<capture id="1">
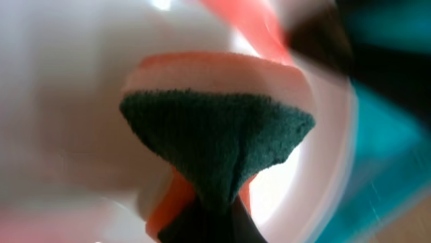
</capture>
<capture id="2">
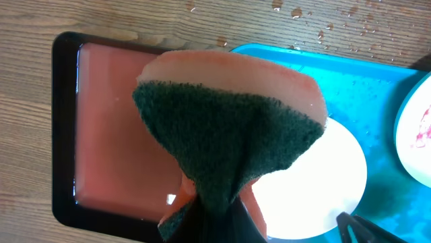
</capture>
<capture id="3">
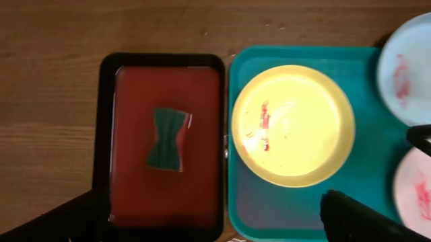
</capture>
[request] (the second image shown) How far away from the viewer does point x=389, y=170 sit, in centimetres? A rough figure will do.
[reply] Looks like 30 cm.
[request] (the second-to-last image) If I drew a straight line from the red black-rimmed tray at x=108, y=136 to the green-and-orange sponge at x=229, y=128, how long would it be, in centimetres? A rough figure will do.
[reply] About 30 cm, straight-line.
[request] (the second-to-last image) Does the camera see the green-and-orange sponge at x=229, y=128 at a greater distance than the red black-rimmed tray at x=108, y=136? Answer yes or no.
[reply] no
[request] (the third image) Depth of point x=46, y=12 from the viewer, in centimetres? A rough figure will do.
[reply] 38 cm from the camera.
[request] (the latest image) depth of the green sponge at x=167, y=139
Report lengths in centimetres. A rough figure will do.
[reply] 32 cm, roughly.
